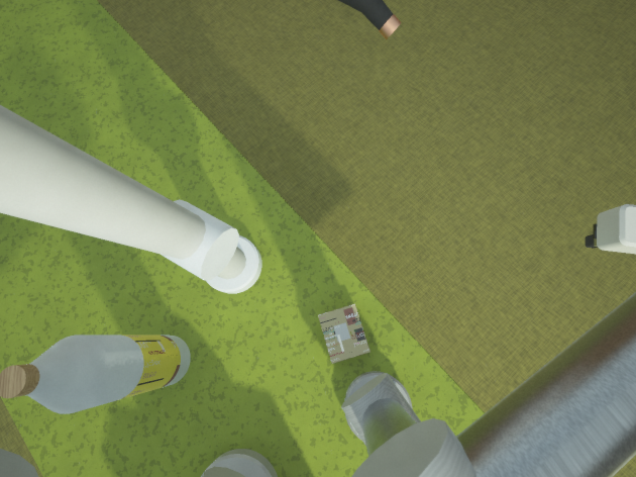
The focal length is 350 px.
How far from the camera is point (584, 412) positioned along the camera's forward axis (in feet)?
0.673

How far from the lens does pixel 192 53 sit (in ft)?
6.162

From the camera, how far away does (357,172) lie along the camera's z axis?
1.621 metres

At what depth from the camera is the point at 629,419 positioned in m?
0.202

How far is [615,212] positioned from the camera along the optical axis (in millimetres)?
442

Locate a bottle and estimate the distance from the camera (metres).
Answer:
(97,370), 0.400 metres

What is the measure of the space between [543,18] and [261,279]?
6.859ft

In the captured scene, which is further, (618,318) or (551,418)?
(618,318)

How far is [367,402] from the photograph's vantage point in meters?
0.467

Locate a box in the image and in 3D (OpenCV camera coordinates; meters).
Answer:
(343, 334), at (0.045, 0.166, 0.599)

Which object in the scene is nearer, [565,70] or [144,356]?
[144,356]

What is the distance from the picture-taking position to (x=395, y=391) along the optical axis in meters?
0.486

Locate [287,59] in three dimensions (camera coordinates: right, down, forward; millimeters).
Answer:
(-161, -946, 1825)

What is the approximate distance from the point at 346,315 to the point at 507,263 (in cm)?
113.8

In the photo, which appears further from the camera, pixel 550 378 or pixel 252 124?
pixel 252 124

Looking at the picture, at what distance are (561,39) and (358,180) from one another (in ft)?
4.206

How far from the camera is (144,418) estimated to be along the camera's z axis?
0.610 metres

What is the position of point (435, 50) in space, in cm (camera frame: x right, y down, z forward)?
(60.8, -97.0, 177.8)

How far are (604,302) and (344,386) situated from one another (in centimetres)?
136.4
